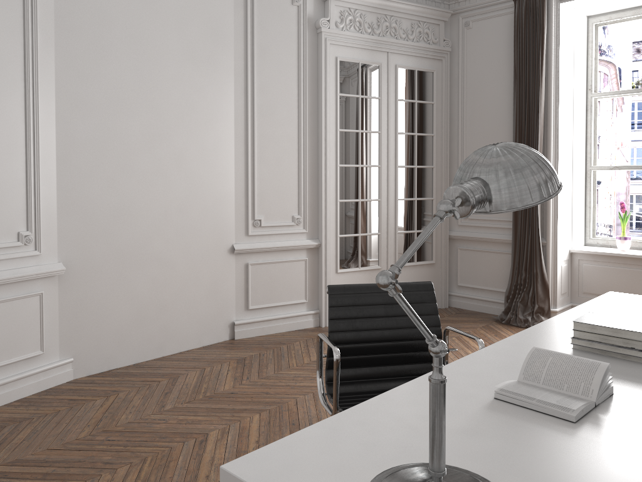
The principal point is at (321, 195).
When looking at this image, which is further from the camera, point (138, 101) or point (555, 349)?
point (138, 101)

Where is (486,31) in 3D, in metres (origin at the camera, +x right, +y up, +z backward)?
(1.69, 1.68, -5.67)

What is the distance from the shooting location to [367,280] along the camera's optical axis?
17.8ft

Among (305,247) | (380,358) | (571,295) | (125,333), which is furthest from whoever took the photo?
(571,295)

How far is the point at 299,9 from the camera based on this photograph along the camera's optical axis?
503cm

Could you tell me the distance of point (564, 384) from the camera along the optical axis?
5.18 ft

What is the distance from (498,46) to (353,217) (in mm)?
2272

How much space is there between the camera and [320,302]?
518cm

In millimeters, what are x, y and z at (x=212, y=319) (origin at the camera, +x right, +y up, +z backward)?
(-903, -1033, -4629)

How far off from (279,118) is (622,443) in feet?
13.2

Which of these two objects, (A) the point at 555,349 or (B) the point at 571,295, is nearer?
(A) the point at 555,349

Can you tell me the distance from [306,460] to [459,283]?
4954mm

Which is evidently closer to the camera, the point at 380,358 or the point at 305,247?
the point at 380,358

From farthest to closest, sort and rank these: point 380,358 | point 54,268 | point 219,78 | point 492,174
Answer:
point 219,78
point 54,268
point 380,358
point 492,174

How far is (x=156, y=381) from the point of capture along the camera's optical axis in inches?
149

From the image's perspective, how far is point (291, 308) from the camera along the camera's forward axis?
5070 millimetres

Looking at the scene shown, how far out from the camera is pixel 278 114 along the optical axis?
496cm

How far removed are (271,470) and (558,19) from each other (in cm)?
511

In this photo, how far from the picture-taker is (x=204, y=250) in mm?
4556

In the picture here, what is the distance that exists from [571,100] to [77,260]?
461cm

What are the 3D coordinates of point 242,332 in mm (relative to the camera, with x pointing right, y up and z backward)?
(-675, -1183, -4790)

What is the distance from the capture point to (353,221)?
533cm

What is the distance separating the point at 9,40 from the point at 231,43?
5.83 feet
